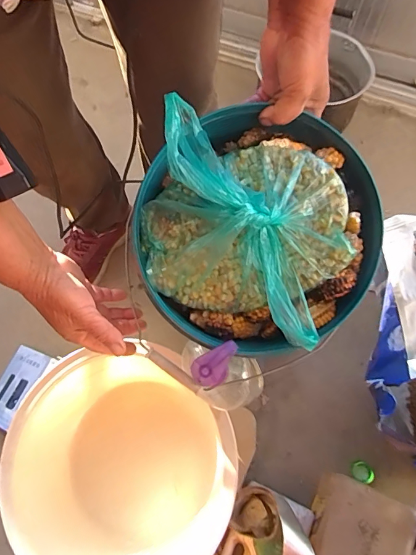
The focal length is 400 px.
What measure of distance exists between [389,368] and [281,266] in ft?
1.274

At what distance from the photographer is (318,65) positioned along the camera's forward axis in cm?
38.9

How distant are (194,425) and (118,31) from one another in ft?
1.969

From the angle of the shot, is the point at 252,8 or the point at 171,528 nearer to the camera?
the point at 171,528

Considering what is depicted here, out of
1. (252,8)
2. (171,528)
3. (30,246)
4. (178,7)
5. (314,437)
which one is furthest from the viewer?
(252,8)

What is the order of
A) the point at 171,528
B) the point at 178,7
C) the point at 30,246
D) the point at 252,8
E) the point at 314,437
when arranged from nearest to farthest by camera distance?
1. the point at 30,246
2. the point at 178,7
3. the point at 171,528
4. the point at 314,437
5. the point at 252,8

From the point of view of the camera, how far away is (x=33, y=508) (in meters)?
0.603

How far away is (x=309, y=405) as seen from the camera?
786 mm

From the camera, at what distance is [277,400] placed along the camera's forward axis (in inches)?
30.96

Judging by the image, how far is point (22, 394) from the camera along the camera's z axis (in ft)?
2.552

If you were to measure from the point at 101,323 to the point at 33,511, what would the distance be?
40.5 cm

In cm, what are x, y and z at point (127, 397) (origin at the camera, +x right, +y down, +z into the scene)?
(-15.2, 22.7, 74.7)

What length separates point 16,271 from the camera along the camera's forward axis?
35.8cm

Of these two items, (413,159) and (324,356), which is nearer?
(324,356)

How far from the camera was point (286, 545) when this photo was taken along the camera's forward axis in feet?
1.904

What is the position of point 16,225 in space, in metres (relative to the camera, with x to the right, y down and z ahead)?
(-0.179, -0.049, 0.369)

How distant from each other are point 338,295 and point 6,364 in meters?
0.735

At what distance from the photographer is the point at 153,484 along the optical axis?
0.673 meters

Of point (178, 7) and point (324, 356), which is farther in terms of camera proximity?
point (324, 356)

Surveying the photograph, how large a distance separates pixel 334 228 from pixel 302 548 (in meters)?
0.482

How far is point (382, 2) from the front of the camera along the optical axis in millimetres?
983

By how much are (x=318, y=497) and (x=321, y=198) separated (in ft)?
1.802

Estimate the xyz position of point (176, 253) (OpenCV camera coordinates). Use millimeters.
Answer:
(-33, -26, 416)
